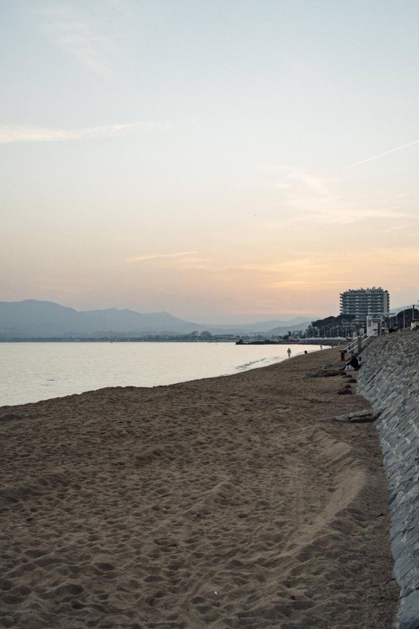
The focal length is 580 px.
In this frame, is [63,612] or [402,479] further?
[402,479]

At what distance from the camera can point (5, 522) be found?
816cm

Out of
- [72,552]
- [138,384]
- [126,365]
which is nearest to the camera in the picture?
[72,552]

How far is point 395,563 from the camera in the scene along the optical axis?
589cm

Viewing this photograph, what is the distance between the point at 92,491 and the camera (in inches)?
384

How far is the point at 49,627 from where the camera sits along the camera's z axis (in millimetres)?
5212

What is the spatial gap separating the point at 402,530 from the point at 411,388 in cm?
591

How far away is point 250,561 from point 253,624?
4.63 ft

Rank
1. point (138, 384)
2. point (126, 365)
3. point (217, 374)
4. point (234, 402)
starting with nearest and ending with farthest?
1. point (234, 402)
2. point (138, 384)
3. point (217, 374)
4. point (126, 365)

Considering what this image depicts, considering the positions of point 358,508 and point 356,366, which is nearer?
point 358,508

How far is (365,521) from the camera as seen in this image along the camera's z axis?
7309 millimetres

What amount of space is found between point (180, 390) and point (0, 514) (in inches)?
572

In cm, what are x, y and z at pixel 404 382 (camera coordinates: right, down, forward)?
(452, 159, 1331)

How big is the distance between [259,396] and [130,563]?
583 inches

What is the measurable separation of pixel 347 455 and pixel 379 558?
14.8ft

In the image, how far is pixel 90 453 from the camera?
1252 centimetres

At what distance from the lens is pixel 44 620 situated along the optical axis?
17.5 ft

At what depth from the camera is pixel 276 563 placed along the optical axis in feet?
21.0

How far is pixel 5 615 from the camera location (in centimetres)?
540

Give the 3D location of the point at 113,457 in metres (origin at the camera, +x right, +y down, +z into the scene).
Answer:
(-2.01, 2.99, 12.16)

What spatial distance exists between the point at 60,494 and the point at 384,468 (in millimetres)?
5358

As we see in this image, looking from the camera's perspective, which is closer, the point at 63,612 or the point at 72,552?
the point at 63,612

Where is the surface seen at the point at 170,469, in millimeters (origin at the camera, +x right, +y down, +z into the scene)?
(-748, 2975, 11090)
